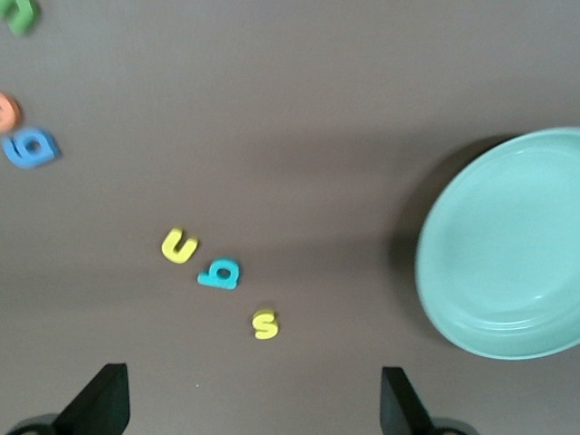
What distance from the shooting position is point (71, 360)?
37.9cm

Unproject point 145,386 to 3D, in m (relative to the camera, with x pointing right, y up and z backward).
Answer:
(-0.132, -0.155, -0.392)

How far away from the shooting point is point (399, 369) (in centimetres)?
14.0

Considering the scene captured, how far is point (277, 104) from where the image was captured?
12.65 inches

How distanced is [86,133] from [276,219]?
15.7 cm

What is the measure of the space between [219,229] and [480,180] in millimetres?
212

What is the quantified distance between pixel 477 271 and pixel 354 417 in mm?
184

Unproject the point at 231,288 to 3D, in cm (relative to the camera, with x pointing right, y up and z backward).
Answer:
(-5.0, -6.0, -36.6)

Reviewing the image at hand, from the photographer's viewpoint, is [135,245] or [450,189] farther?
[135,245]

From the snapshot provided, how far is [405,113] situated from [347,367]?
0.231 meters

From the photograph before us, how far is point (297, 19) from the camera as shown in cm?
30.4

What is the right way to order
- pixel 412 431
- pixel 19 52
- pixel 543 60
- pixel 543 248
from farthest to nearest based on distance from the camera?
pixel 543 248
pixel 543 60
pixel 19 52
pixel 412 431

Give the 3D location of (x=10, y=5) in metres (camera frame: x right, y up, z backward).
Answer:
(-0.186, 0.142, -0.284)

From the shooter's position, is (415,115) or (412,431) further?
(415,115)

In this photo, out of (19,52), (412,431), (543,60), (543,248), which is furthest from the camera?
(543,248)

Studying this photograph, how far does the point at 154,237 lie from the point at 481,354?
29.7 centimetres

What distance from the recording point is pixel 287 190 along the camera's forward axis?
0.342 m

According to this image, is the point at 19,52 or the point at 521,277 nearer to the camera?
the point at 19,52

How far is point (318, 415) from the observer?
413mm

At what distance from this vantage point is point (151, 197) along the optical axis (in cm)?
33.8

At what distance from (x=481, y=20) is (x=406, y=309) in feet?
0.778

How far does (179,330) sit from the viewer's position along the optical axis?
37.6 cm

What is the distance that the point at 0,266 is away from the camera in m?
0.348
